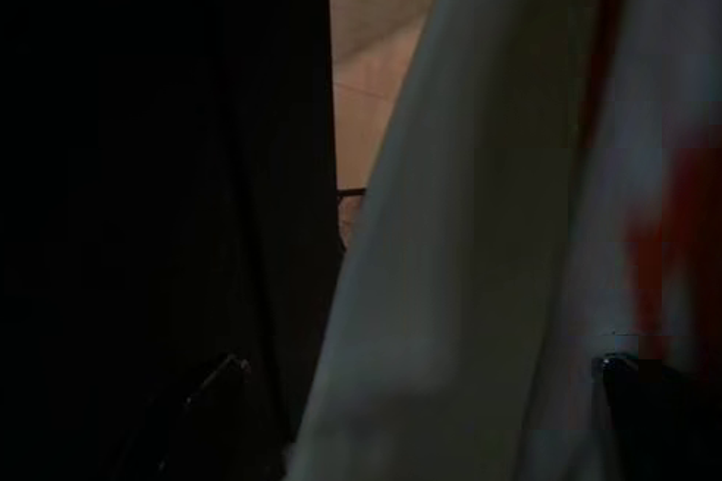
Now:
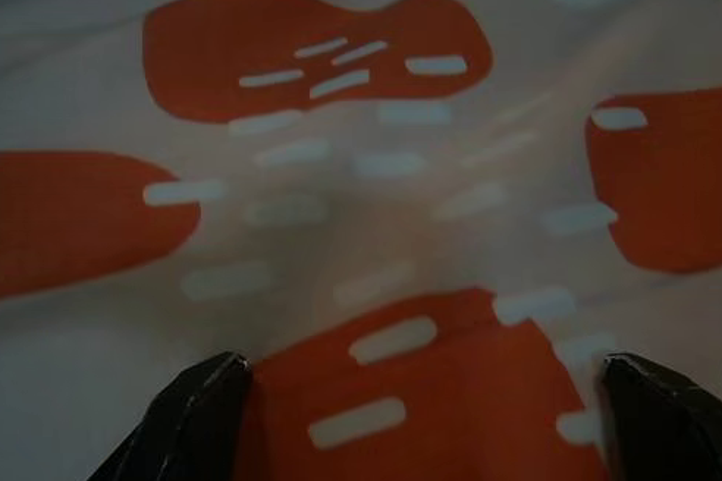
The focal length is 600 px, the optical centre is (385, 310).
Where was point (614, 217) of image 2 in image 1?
out of view
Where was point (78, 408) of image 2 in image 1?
out of view
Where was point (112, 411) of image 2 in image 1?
out of view
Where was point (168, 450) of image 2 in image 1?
on the gripper
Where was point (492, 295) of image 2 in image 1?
out of view
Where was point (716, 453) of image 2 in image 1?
on the gripper
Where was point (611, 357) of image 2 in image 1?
on the gripper
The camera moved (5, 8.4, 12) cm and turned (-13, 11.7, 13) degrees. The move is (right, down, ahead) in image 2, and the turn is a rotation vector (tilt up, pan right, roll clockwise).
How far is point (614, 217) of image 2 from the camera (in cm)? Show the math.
Match in image 1: out of view, so can't triangulate
Depth ≈ 12.2 cm
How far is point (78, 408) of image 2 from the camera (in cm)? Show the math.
Match in image 1: out of view, so can't triangulate
Depth ≈ 9.9 cm
